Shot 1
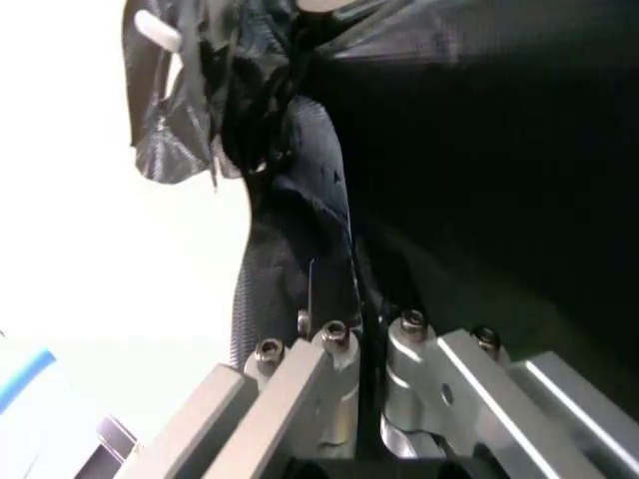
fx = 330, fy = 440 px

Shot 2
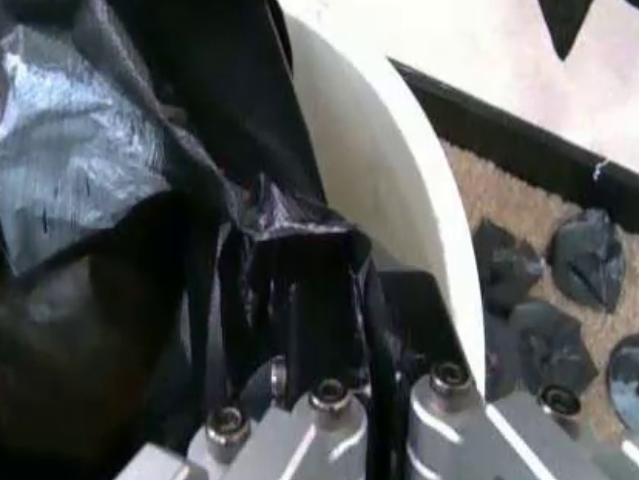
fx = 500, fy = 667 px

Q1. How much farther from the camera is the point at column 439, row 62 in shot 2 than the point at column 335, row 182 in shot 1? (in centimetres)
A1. 34.0 cm

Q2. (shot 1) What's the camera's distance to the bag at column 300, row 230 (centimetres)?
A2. 13.4 cm

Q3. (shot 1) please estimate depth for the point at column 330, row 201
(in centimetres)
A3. 12.7 cm

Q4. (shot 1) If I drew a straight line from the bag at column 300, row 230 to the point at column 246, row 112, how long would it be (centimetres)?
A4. 4.0 cm

